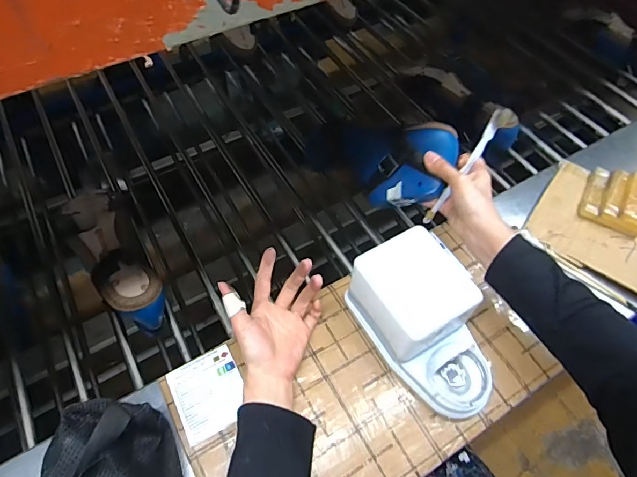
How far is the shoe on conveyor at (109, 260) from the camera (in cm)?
57.7
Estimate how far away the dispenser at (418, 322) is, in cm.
45.9
